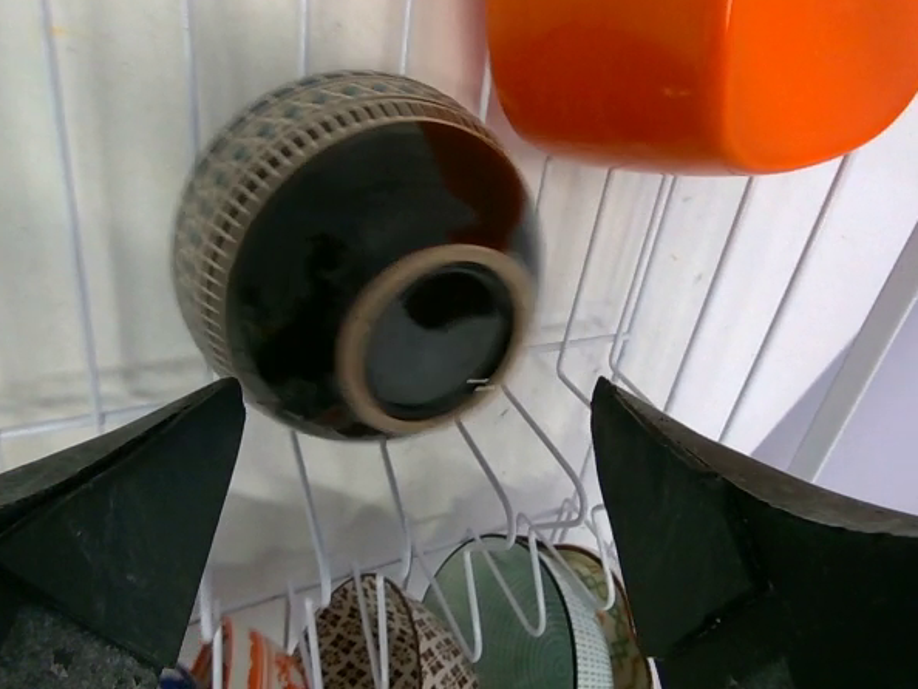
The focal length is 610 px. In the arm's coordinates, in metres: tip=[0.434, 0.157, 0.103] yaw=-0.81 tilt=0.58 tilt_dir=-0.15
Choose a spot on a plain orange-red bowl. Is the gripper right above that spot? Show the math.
Plain orange-red bowl: at (656, 61)
Where the gripper would land: (398, 376)
Gap right in the picture ~ 0.069 m
Gap up in the picture ~ 0.071 m
Picture right, in the arm's axes = (cos(yaw), sin(yaw)) = (cos(-0.81), sin(-0.81)) = (0.689, -0.724)
Picture up, in the arm's axes = (-sin(yaw), cos(yaw)) = (0.724, 0.689)
Move = gap right * picture right + gap up * picture up = 0.069 * (0.689, -0.724) + 0.071 * (0.724, 0.689) = (0.099, -0.001) m
Target = tip + move = (0.434, 0.157) + (0.099, -0.001) = (0.533, 0.156) m
Length of the move = sqrt(0.099**2 + (-0.001)**2) = 0.099 m
Lined up (within 0.02 m)? 0.099 >= 0.02, so no
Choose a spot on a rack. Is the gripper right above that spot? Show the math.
Rack: at (830, 419)
Where the gripper would land: (398, 376)
Gap right in the picture ~ 0.159 m
Gap up in the picture ~ -0.053 m
Picture right, in the arm's axes = (cos(yaw), sin(yaw)) = (cos(-0.81), sin(-0.81)) = (0.689, -0.724)
Picture up, in the arm's axes = (-sin(yaw), cos(yaw)) = (0.724, 0.689)
Move = gap right * picture right + gap up * picture up = 0.159 * (0.689, -0.724) + (-0.053) * (0.724, 0.689) = (0.071, -0.152) m
Target = tip + move = (0.434, 0.157) + (0.071, -0.152) = (0.505, 0.005) m
Length of the move = sqrt(0.071**2 + (-0.152)**2) = 0.168 m
Lined up (within 0.02 m)? 0.168 >= 0.02, so no
